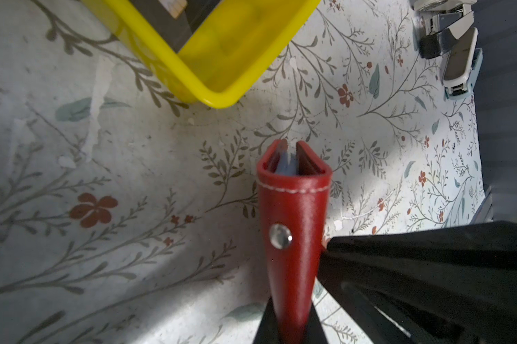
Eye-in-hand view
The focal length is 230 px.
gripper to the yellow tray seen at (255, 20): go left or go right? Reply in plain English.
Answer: My answer: left.
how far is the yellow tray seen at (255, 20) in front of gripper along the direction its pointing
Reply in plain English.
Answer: Approx. 9.5 cm.
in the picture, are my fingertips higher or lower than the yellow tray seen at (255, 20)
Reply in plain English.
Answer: In the picture, the fingertips appear lower than the yellow tray seen at (255, 20).
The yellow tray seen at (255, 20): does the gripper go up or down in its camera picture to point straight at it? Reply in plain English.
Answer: Up, in the camera frame.
